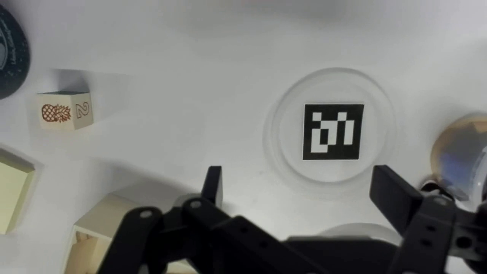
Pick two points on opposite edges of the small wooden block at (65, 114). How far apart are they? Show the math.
Physical size: about 3.3 cm
Edges: (65, 91), (65, 129)
Size in the image = 129 - 91 = 38 px
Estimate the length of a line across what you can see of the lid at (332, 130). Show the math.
Physical size: about 12.8 cm
Edges: (291, 186), (371, 78)
Size in the image = sqrt((371 - 291)^2 + (186 - 78)^2) = 134 px
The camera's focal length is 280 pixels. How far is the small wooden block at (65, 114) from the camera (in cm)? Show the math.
Distance = focal length * physical size / size in the image = 280 * 3.3 / 38 = 24.3 cm
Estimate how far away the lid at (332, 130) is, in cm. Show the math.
Distance = focal length * physical size / size in the image = 280 * 12.8 / 134 = 26.7 cm
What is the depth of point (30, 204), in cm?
29.5
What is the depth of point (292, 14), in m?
0.245
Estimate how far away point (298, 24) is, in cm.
24.7
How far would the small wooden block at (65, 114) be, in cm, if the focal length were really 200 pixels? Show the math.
Distance = focal length * physical size / size in the image = 200 * 3.3 / 38 = 17.4 cm
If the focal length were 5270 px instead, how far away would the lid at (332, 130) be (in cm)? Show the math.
Distance = focal length * physical size / size in the image = 5270 * 12.8 / 134 = 503.4 cm
